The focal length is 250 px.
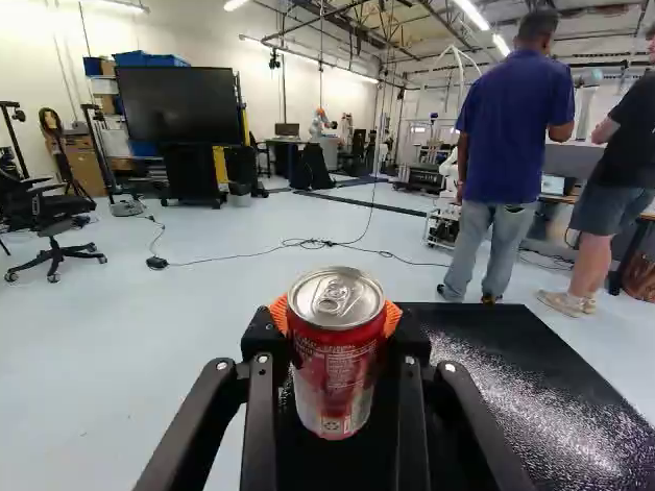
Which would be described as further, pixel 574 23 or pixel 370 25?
pixel 370 25

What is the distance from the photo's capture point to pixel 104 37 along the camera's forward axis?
14.555 feet

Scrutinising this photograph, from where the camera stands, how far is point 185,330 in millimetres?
1519

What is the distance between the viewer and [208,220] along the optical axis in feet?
11.57

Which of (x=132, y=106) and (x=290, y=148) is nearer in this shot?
(x=132, y=106)

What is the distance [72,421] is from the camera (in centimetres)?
99.8

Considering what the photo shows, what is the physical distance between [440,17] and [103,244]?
7641 mm

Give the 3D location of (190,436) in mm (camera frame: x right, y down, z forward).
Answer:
(-50, 70, 89)

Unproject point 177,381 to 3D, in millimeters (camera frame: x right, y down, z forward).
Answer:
(-724, 658, 1200)

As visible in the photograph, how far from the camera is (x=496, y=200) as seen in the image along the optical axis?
1.52 metres

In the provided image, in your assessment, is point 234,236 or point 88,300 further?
point 234,236

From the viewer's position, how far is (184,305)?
5.742ft

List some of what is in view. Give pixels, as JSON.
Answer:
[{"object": "red can", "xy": [335, 360]}]

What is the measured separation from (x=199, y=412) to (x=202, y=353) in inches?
59.29

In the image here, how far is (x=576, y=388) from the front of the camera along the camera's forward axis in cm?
31.5

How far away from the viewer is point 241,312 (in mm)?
1699

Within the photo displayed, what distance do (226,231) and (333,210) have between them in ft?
5.75

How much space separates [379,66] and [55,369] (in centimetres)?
907.4
